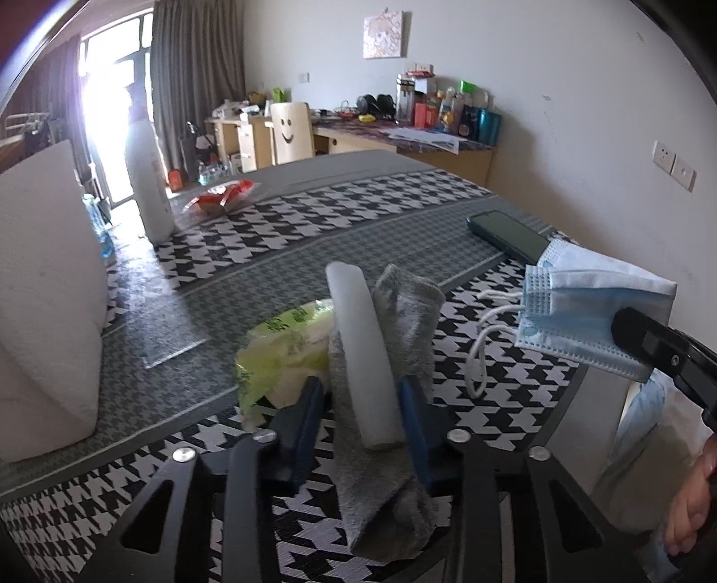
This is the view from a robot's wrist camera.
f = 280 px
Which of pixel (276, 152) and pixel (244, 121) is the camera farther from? pixel (244, 121)
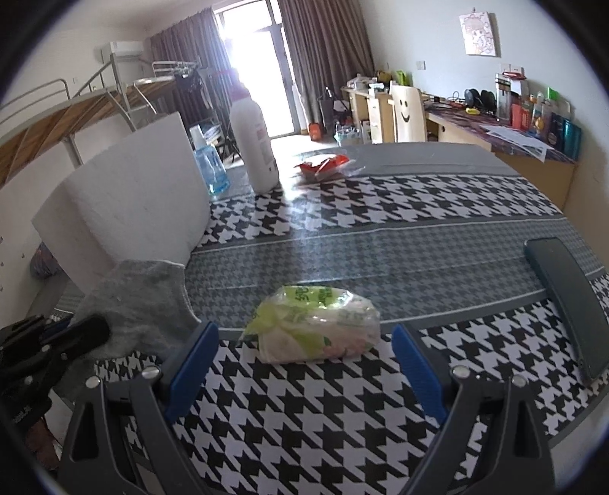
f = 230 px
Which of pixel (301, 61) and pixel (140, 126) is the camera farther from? pixel (301, 61)
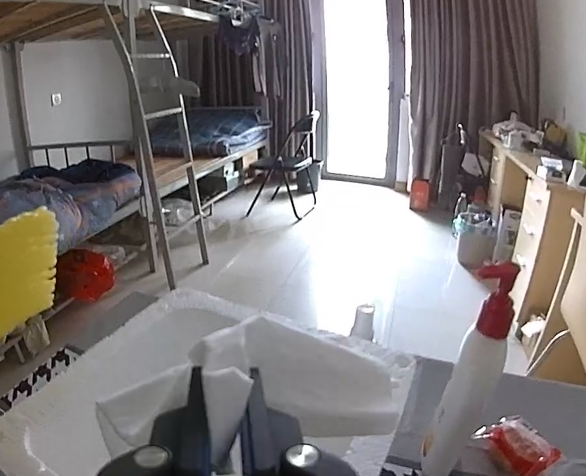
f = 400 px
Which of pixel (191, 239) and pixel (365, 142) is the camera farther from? pixel (365, 142)
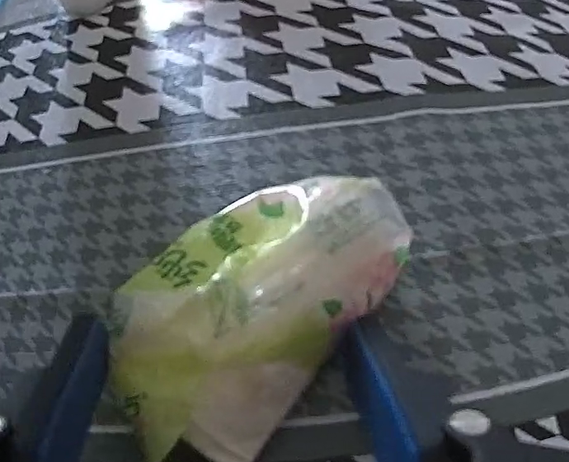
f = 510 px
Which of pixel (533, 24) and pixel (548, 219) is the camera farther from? pixel (533, 24)
